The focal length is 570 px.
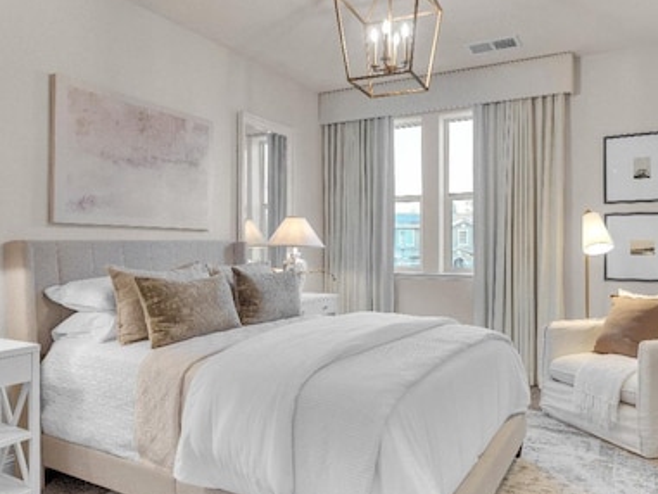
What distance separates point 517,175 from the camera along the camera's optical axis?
4866mm

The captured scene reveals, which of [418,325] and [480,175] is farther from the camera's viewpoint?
[480,175]

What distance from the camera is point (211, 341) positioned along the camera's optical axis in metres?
2.70

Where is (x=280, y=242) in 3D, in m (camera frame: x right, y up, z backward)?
(-0.39, 0.04, -4.68)

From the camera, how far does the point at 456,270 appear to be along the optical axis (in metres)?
5.39

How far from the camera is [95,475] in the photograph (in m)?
2.66

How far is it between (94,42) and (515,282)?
3.69 m

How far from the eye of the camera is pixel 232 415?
209 centimetres

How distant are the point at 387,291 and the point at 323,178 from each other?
134cm

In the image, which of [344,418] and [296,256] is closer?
[344,418]

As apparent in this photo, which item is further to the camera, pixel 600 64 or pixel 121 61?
pixel 600 64

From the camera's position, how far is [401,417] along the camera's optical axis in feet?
6.09

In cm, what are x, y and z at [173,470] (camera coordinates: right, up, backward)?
(-61, -88, -230)

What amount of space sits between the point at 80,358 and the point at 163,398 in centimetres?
62

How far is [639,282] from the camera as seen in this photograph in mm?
4474

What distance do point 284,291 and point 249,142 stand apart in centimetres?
211

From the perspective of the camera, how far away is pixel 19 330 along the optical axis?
295cm

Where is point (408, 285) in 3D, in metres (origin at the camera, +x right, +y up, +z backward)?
(0.78, -0.38, -5.54)

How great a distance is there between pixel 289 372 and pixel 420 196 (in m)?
3.71

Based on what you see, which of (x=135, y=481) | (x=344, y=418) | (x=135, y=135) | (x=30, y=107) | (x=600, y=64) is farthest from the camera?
(x=600, y=64)

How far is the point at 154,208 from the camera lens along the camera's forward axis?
3.84 m

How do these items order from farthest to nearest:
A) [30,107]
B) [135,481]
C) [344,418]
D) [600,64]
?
1. [600,64]
2. [30,107]
3. [135,481]
4. [344,418]

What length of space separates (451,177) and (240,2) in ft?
8.73
